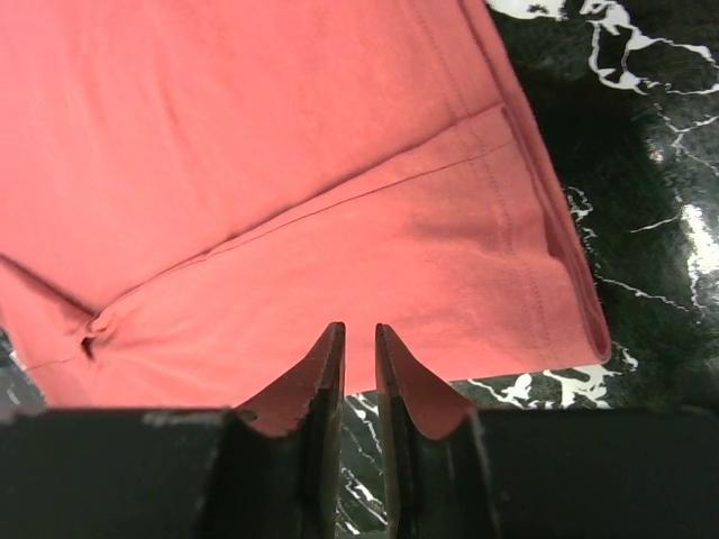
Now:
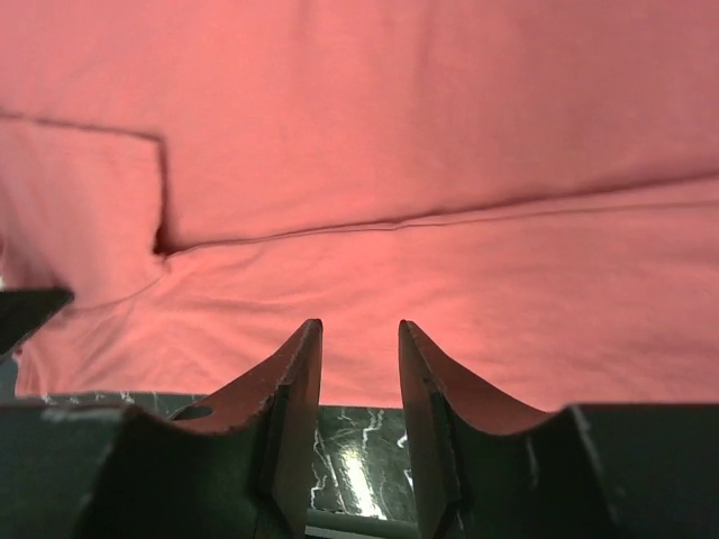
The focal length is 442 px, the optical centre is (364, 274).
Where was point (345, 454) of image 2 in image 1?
hidden
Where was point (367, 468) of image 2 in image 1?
hidden
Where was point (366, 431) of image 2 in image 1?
hidden
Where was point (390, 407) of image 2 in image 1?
hidden
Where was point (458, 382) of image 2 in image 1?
on the gripper
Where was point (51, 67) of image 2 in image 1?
[11, 252]
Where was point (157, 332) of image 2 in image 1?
hidden
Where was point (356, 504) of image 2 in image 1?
hidden
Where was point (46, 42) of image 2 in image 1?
[2, 236]
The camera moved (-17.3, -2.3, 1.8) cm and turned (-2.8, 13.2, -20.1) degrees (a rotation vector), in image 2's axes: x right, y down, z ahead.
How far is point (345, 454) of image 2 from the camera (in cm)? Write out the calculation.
Match in image 1: hidden, so can't triangulate
Depth ≈ 32.7 cm
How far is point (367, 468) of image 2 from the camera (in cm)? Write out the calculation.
Match in image 1: hidden, so can't triangulate
Depth ≈ 32.2 cm
